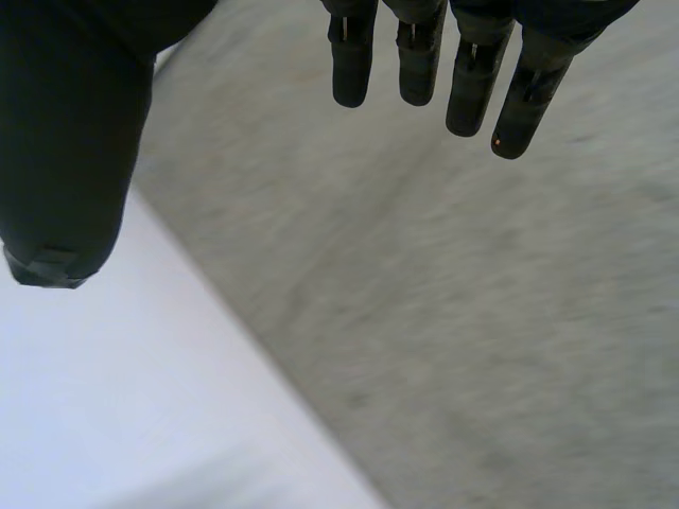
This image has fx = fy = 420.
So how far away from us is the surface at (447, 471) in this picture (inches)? 22.2 in.
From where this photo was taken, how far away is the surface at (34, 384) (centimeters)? Roughly 33.0 cm from the viewpoint.
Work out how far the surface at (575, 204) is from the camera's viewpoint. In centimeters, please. Approximately 57.6 cm.
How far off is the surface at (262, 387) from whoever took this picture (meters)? Maybe 0.615 m.
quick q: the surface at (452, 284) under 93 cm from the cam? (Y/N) Y.
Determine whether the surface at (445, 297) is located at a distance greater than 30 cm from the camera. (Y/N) Y.
